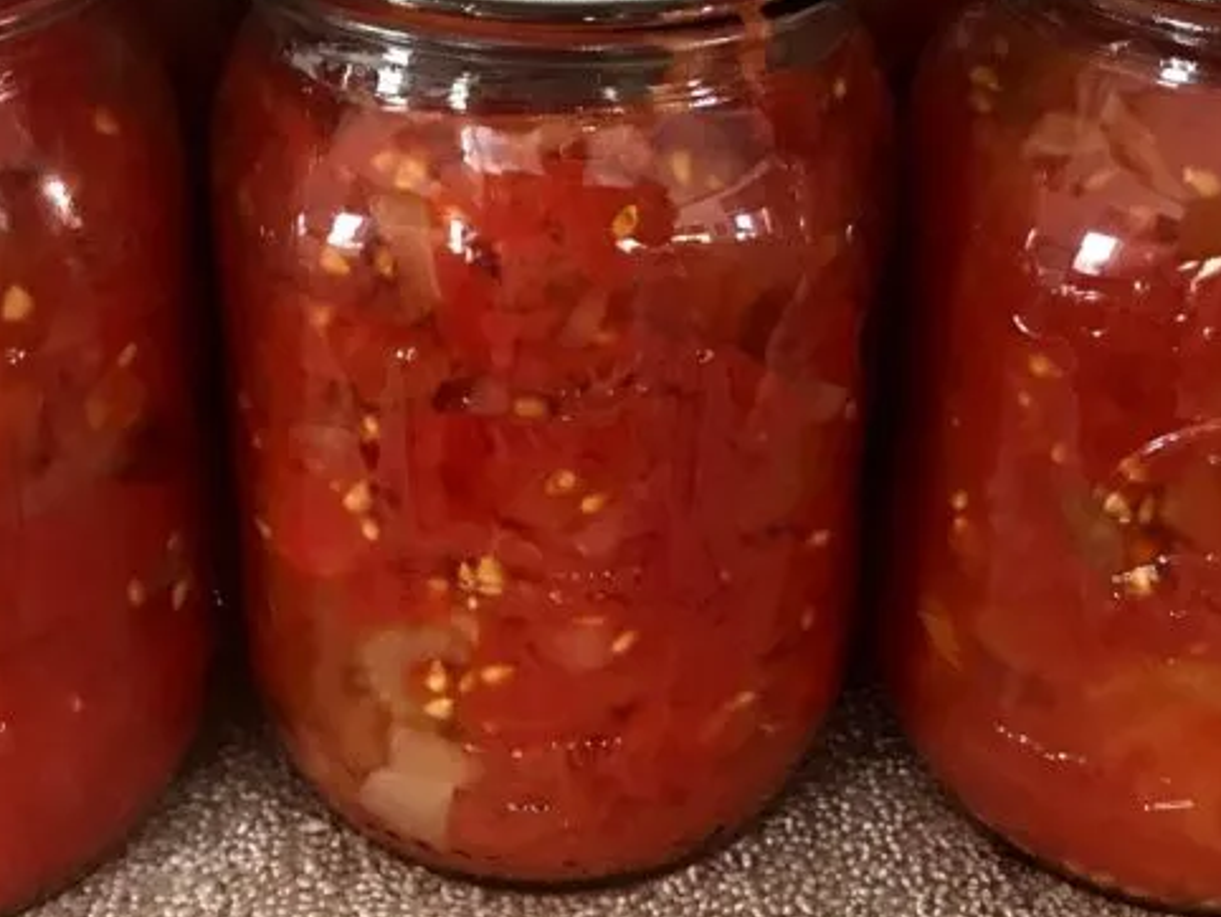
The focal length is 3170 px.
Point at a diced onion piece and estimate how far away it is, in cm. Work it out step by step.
Location: (416, 786)
Opposite edges: (401, 834), (434, 735)
Size in the image = √((434 − 401)² + (834 − 735)²) = 104 px
Physical size ≈ 1.3 cm
Distance = focal length × physical size / size in the image = 3170 × 1.3 / 104 = 39.6 cm
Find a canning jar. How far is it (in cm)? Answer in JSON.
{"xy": [550, 264], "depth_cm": 35.6}
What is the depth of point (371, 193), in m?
0.361
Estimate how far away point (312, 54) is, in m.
0.369
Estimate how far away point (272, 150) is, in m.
0.371
